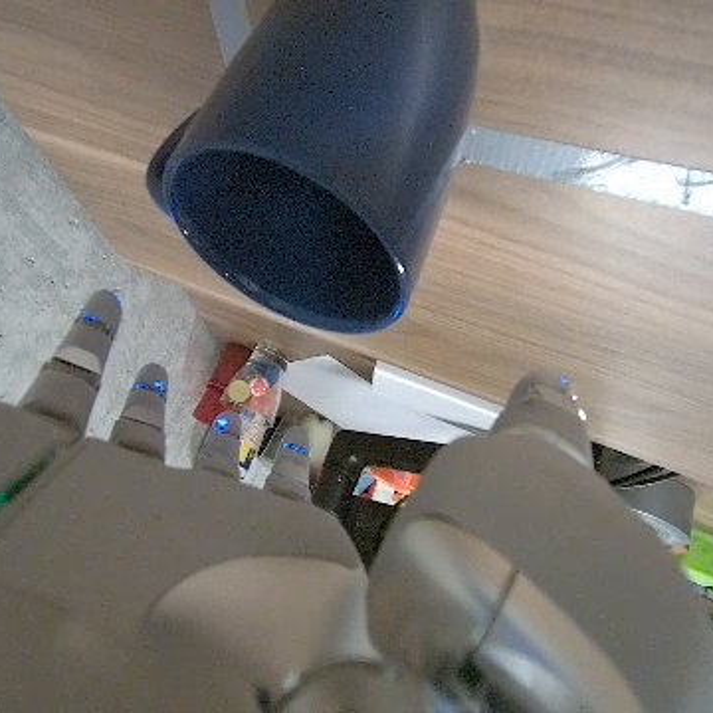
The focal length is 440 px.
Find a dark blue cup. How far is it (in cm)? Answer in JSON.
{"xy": [307, 167], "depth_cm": 10.2}
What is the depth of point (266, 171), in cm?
17.6
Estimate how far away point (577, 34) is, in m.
0.145
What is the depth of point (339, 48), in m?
0.115
